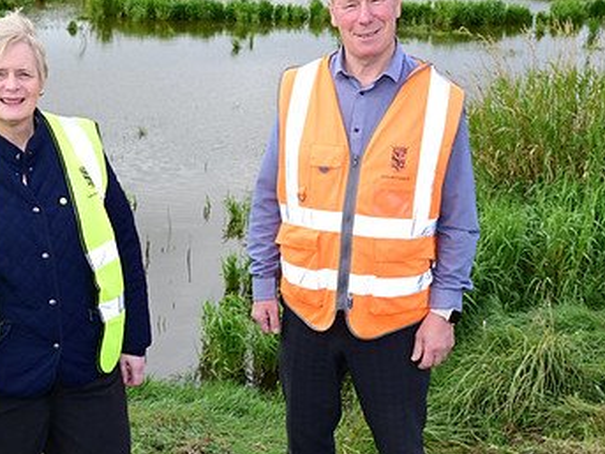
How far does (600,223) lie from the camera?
20.5ft

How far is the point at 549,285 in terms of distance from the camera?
19.5 feet

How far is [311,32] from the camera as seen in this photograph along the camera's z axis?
55.3 ft

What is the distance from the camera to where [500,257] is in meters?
5.97

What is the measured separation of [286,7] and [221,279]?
41.7ft

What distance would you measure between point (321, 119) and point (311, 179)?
6.9 inches

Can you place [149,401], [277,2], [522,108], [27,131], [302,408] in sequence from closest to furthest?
[27,131] < [302,408] < [149,401] < [522,108] < [277,2]

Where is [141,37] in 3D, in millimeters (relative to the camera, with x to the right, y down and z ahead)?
(-2762, -3242, 15445)

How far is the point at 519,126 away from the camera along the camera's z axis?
7.10 metres

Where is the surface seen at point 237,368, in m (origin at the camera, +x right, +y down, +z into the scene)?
(-0.39, 0.84, 5.41)

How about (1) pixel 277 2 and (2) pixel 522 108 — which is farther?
(1) pixel 277 2

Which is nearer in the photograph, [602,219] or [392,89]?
[392,89]

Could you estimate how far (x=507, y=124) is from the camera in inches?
284

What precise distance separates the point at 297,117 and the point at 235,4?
1606 cm

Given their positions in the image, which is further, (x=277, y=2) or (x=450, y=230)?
(x=277, y=2)

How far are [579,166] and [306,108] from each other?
4800mm

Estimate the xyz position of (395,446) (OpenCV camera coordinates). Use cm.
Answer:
(27, 65, 272)

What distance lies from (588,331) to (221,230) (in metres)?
3.09

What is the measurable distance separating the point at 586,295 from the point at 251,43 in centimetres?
1048

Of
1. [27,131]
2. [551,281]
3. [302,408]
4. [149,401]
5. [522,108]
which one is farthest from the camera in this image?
[522,108]

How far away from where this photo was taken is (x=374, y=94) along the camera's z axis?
2613 millimetres

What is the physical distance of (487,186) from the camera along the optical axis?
23.1ft

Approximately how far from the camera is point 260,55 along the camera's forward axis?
568 inches
